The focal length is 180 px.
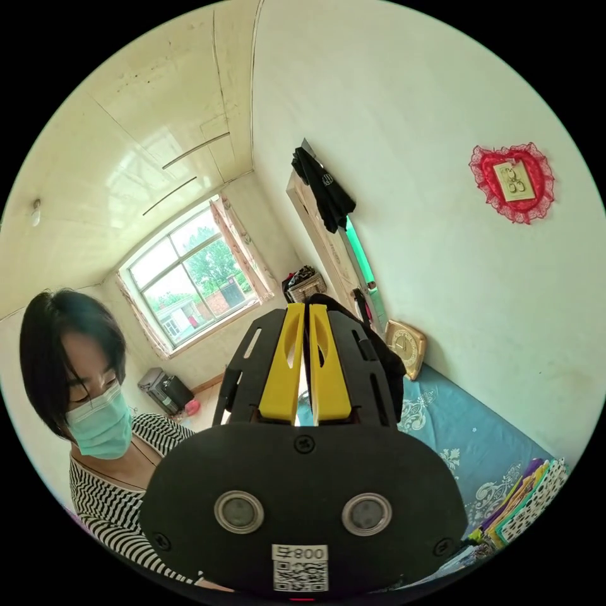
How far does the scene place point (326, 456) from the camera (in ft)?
0.137

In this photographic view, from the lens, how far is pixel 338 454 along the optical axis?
1.66 inches

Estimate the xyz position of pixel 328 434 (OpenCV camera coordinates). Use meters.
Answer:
(0.008, 0.040, 0.047)

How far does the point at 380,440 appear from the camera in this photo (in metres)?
0.044

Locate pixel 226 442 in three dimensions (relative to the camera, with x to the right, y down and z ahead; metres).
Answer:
(-0.024, 0.042, 0.043)

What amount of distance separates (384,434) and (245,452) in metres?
0.045

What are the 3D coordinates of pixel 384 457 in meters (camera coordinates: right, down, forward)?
(0.025, 0.046, 0.040)

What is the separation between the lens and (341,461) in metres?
0.040

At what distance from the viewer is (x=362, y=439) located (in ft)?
0.150

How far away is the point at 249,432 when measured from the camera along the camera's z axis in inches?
1.84

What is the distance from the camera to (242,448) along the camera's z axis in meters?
0.042

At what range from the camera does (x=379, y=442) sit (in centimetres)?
4.4

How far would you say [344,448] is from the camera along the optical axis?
1.71 inches
